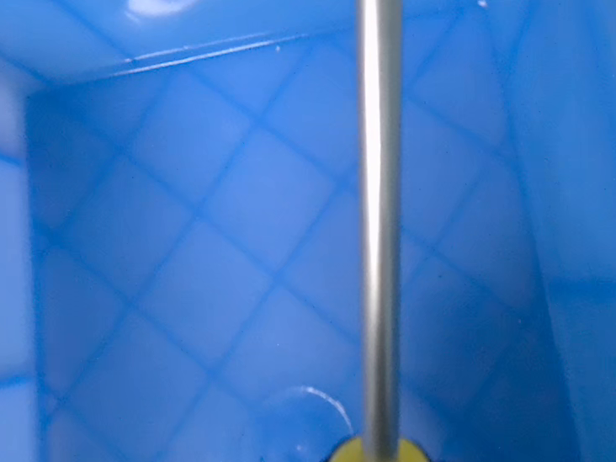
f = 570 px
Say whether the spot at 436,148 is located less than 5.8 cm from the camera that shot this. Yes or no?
no

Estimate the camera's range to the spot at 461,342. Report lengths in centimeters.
It's about 12.4 cm away.

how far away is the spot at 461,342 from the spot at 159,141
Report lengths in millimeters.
Looks like 83 mm.

